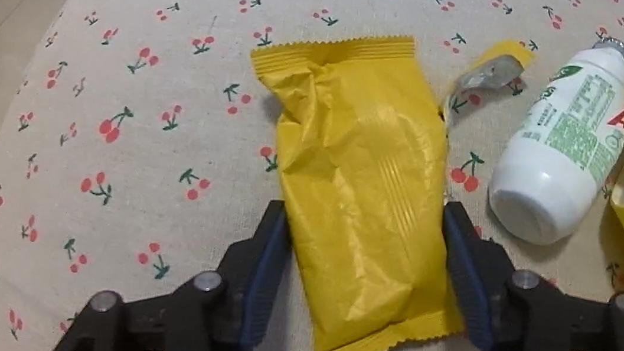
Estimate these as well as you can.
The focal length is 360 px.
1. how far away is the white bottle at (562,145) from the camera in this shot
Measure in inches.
4.8 in.
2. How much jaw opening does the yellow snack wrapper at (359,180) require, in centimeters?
5.4 cm.
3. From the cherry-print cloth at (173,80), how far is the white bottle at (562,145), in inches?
6.5 in.
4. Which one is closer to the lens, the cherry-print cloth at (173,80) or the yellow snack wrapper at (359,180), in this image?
The yellow snack wrapper.
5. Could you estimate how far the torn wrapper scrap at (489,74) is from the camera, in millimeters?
150 mm.
